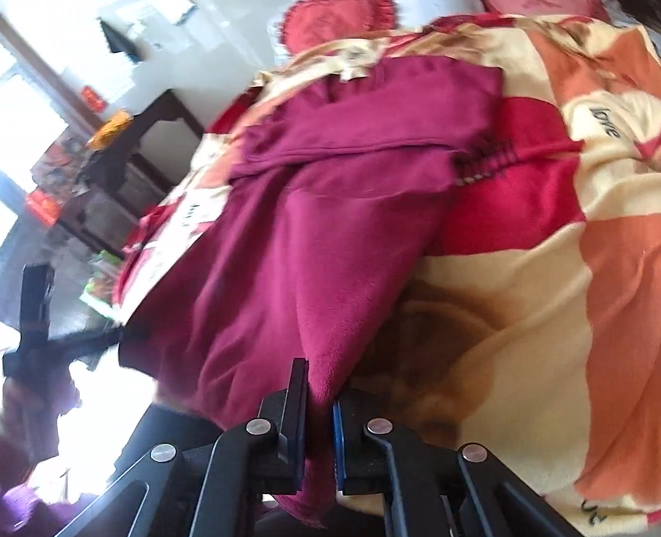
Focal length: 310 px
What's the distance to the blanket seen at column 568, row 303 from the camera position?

15.0 centimeters

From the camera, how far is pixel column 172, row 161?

212.8 centimeters

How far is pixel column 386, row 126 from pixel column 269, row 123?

26.2 centimeters

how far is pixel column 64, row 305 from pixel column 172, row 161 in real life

144.4 centimeters

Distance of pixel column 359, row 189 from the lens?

29.9 centimeters

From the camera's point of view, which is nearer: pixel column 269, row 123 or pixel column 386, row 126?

pixel column 386, row 126

